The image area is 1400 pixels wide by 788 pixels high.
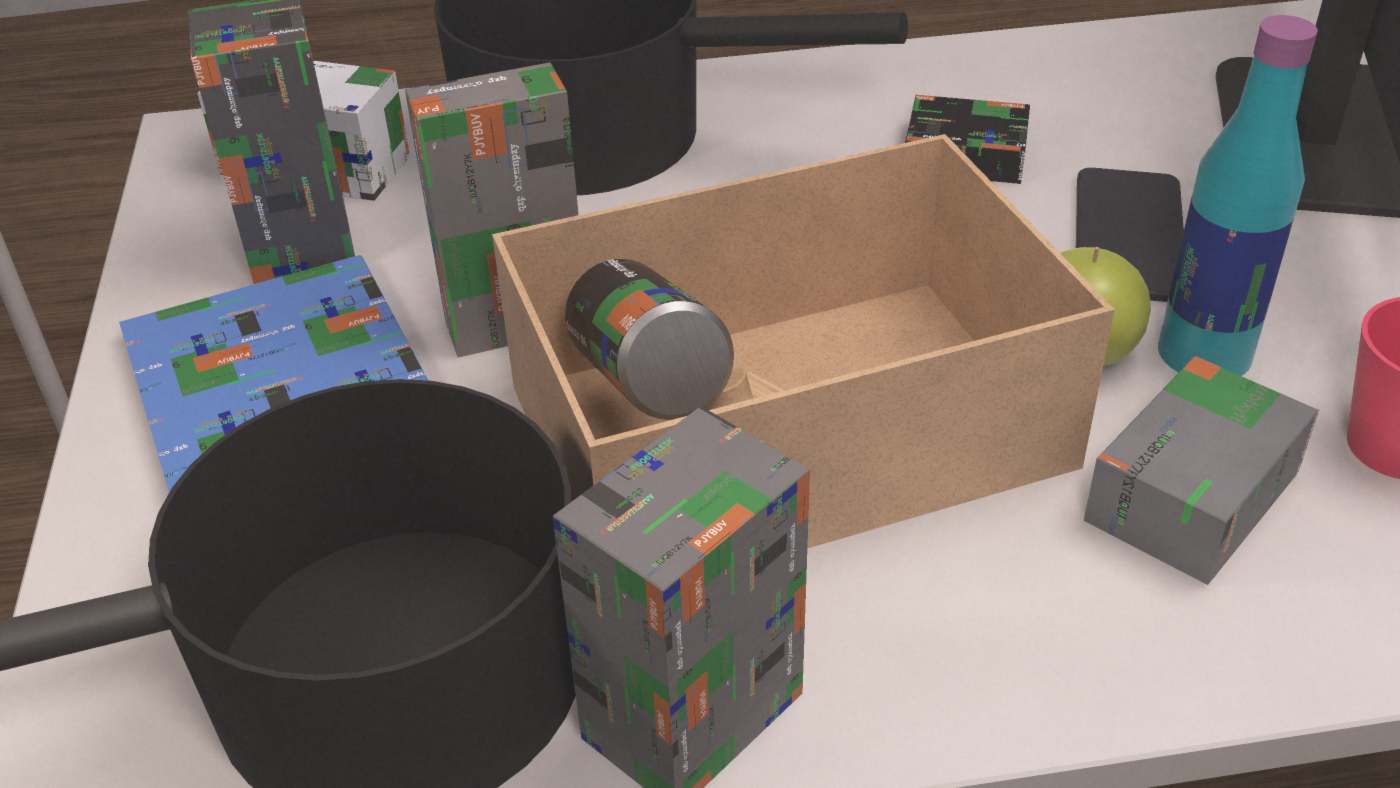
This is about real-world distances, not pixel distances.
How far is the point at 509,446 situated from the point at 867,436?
193 mm

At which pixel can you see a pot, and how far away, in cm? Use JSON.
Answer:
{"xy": [357, 584], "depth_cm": 81.7}

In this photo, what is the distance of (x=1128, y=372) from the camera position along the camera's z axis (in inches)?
37.21

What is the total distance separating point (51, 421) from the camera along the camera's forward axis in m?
2.17

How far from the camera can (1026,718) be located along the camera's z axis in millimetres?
743

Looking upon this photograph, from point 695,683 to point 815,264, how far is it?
1.264 ft

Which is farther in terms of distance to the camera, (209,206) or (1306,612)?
(209,206)

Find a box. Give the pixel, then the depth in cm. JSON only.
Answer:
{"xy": [976, 131], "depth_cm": 112.0}

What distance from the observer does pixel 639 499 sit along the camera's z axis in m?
0.64

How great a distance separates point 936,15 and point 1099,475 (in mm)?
2434

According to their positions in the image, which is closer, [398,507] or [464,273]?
[398,507]

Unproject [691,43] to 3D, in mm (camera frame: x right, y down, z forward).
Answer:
(-6, -260, 1087)

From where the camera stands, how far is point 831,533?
0.83 m

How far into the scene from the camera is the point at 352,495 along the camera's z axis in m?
0.82

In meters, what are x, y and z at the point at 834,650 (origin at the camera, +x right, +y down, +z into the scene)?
(0.072, 0.136, 0.779)

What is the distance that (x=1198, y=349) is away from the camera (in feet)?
3.03

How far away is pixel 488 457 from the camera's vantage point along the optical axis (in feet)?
2.60

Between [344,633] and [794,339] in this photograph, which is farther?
[794,339]

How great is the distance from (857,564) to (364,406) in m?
0.29
